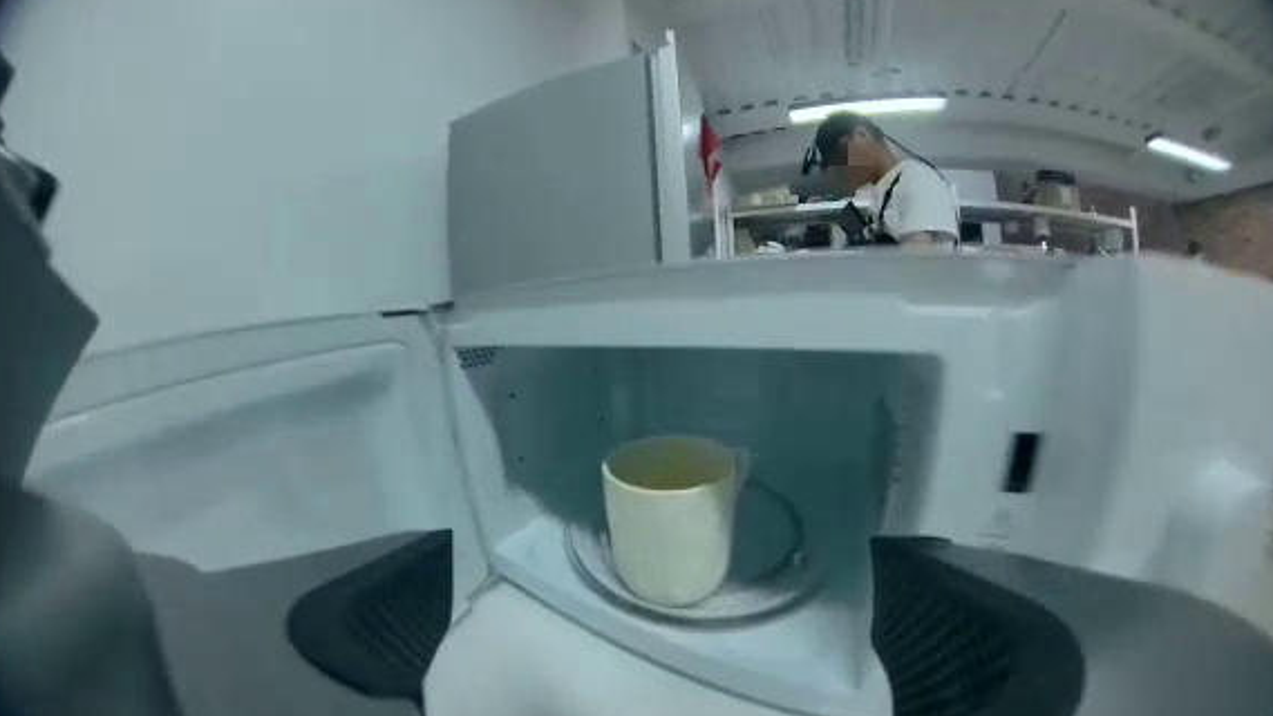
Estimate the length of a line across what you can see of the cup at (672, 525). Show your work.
Physical span ~ 12.0 cm
Edges: (672, 435), (672, 607)
Apparent span = 607 - 435 = 172 px
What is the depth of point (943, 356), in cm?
9.6
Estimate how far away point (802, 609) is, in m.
0.193
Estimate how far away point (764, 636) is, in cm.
17.9
